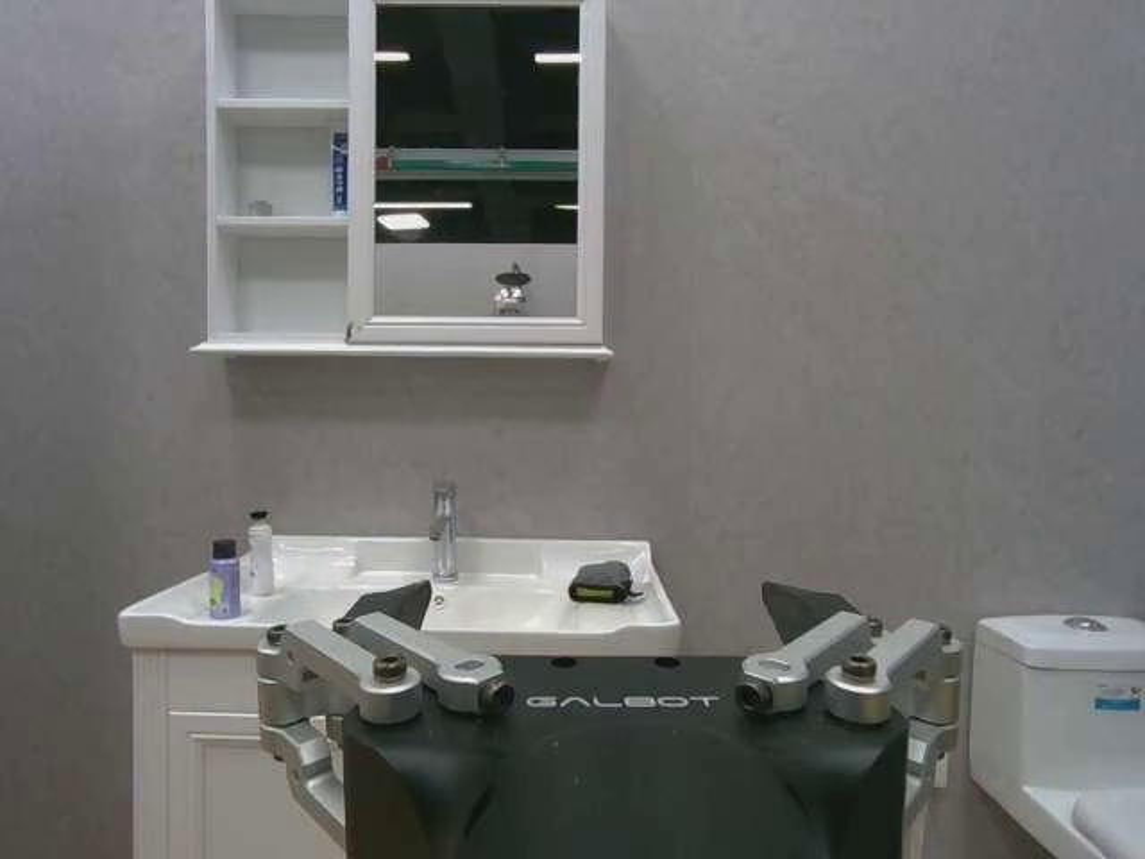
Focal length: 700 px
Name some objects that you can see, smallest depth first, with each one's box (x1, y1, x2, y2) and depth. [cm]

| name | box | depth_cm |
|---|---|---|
| white vanity cabinet | [132, 650, 344, 859] | 99.4 |
| purple bottle | [209, 539, 242, 619] | 108.4 |
| clear white bottle | [249, 510, 276, 596] | 121.0 |
| black pouch | [569, 562, 640, 605] | 123.3 |
| white toilet | [970, 616, 1145, 859] | 125.3 |
| white sink | [118, 537, 680, 655] | 129.4 |
| white vanity cabinet | [193, 0, 612, 361] | 131.5 |
| silver faucet | [428, 481, 458, 582] | 134.7 |
| blue toothpaste box | [331, 132, 349, 213] | 136.1 |

